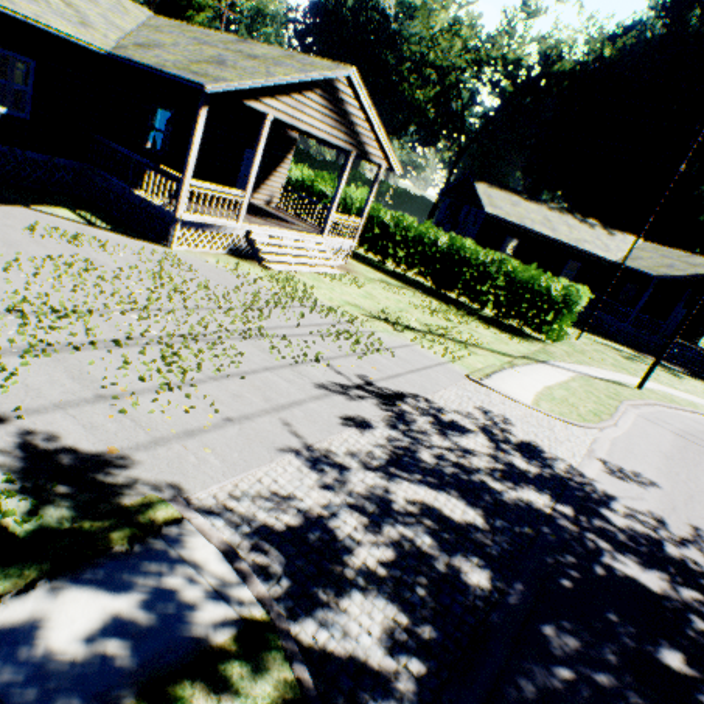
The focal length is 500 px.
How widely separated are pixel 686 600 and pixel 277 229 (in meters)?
15.6

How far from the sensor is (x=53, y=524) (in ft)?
14.6

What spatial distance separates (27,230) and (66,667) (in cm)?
1131

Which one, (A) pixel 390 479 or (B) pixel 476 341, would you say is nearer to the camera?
(A) pixel 390 479

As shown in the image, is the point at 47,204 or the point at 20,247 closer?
the point at 20,247

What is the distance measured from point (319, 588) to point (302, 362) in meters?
5.90

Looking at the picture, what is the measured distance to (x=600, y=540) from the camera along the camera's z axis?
27.0 feet

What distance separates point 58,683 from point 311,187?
91.2 ft

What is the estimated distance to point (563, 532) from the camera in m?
7.98

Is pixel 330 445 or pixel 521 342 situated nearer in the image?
pixel 330 445

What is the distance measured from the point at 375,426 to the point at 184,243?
9514mm

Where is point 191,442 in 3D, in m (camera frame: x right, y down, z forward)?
(-2.15, 1.21, 6.45)

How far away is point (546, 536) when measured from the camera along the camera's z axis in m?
7.64

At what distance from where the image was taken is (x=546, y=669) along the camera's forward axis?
17.1 feet

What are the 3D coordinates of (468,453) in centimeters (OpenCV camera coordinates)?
(211, 187, 925)

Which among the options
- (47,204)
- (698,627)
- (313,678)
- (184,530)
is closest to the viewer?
(313,678)

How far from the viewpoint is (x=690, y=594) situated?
7.76 metres

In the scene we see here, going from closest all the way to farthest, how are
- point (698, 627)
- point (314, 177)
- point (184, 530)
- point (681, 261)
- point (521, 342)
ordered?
point (184, 530) < point (698, 627) < point (521, 342) < point (314, 177) < point (681, 261)

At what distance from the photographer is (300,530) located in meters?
5.61

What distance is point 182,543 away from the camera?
4.73 m

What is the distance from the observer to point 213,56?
15414 millimetres

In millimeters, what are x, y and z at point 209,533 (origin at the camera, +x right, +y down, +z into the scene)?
(-1492, 1889, 4974)

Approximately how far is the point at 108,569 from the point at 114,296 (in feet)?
22.9
